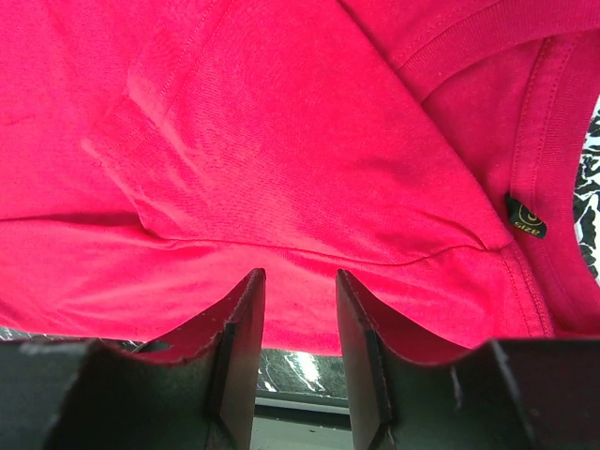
Estimate the camera's range to the point at column 559, row 111. Use cm. Digits only. -> 13.9
From this vantage point, how far off is the point at column 297, row 310 (cm)? Digits only. -> 25.2
is the camera less than 30 centimetres away from the point at column 369, row 129 -> yes
Give me the direct distance from the point at column 283, row 262 to the point at column 414, row 169. Use cm. Digits only. -> 10.0
